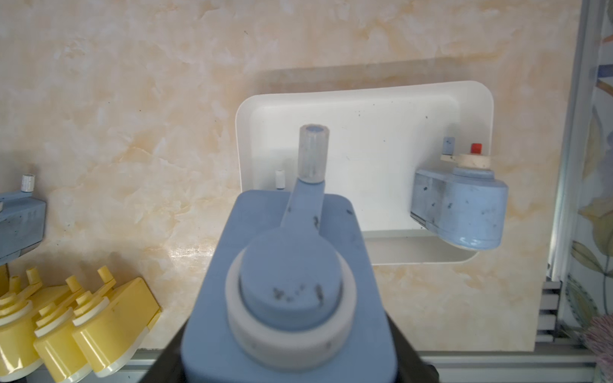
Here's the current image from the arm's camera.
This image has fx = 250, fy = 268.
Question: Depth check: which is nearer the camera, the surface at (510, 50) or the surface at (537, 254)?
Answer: surface at (510, 50)

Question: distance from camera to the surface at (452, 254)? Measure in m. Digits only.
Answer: 0.319

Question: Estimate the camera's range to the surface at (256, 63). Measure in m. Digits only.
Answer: 0.289

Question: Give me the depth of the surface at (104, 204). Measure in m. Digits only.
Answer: 0.314

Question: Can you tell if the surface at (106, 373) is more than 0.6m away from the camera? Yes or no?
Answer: No.

